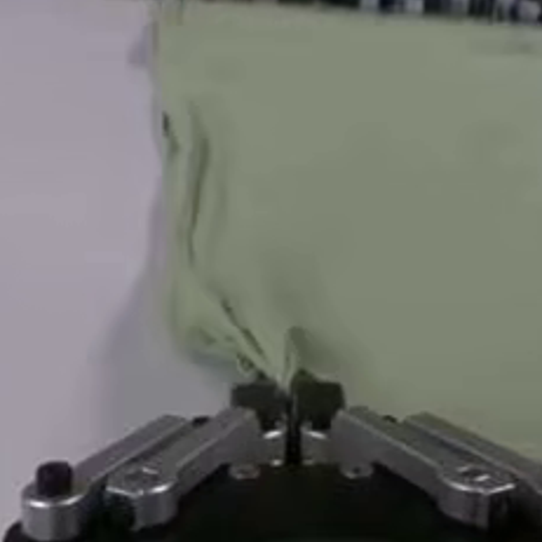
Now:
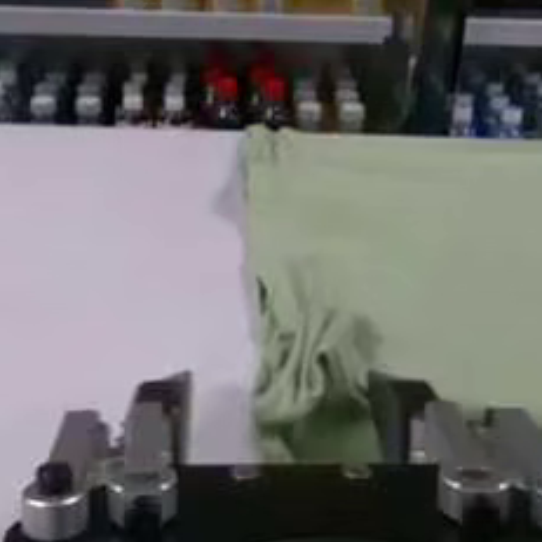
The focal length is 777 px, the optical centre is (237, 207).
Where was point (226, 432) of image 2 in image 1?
[127, 216]
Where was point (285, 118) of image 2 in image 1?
out of view
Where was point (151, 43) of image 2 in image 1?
out of view
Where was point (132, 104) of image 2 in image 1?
out of view
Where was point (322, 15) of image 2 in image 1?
out of view
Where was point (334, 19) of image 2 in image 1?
out of view
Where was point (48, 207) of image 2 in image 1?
out of view
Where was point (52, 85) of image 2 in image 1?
out of view
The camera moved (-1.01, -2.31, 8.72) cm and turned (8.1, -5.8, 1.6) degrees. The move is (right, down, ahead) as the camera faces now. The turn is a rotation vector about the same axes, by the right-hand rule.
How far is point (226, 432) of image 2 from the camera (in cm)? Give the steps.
Same point in image 1: (127, 216)
Lens distortion: small
Corrected for the turn = (127, 216) rotated by (-8.1, 5.8, -1.6) degrees = (207, 328)
Disparity in y = 328 - 432 = -104 px
Pixels from centre = 328 - 207 = 121 px
Depth = (focal length × move down - pixels from centre × move ahead) / disparity = (777 × (-2.31) - 121 × 8.72) / (-104) = (-1794.87 - 1055.12) / (-104) = -2849.99 / (-104) = 27.4 cm
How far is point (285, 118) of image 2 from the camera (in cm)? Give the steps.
Same point in image 1: out of view, so can't triangulate
Depth ≈ 125.0 cm
